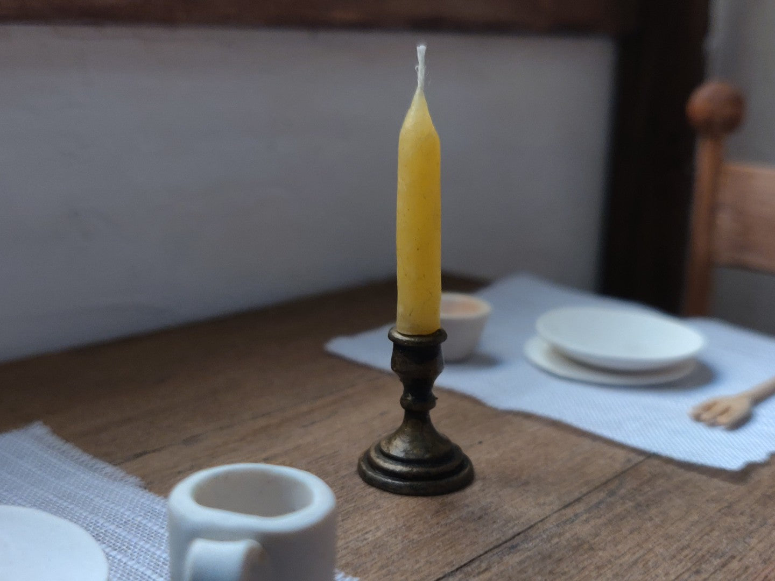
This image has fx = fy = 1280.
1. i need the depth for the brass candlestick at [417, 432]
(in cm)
It's 13.3 cm away.
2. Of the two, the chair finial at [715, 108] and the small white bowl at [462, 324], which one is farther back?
the chair finial
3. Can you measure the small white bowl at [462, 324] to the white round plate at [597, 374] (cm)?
Roughly 1.8 cm in a straight line.
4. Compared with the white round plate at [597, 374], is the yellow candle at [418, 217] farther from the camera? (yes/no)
No.
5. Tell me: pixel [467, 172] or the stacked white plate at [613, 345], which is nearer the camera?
Going with the stacked white plate at [613, 345].
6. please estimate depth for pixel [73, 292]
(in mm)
Roughly 171 mm.
